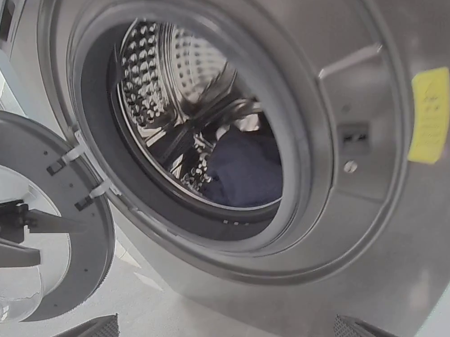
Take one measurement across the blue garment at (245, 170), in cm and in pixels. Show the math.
Physical span ≈ 12.6 cm
Edges: (238, 207), (254, 133)
Span in the image = √((254 − 238)² + (207 − 133)²) = 76 px
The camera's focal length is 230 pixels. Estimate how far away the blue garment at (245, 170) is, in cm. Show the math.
Distance = focal length × physical span ÷ span in the image = 230 × 12.6 ÷ 76 = 38.1 cm
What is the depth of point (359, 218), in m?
0.170
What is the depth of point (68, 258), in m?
0.383
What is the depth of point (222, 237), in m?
0.333
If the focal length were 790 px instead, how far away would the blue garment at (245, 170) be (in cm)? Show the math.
Distance = focal length × physical span ÷ span in the image = 790 × 12.6 ÷ 76 = 131.0 cm
